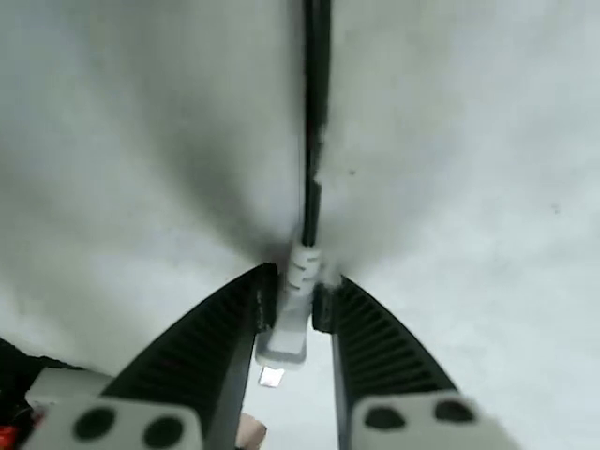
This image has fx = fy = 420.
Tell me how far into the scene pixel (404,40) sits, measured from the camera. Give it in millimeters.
about 87 millimeters

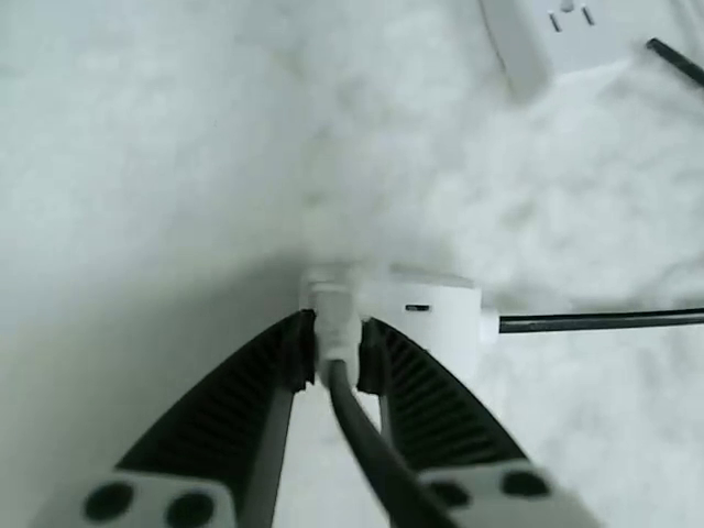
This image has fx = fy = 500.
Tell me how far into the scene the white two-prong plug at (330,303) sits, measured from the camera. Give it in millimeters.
about 130 millimeters

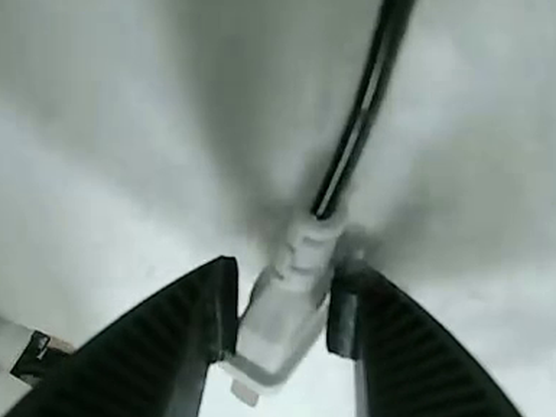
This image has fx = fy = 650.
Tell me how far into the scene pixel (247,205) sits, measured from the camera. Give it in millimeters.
about 133 millimeters

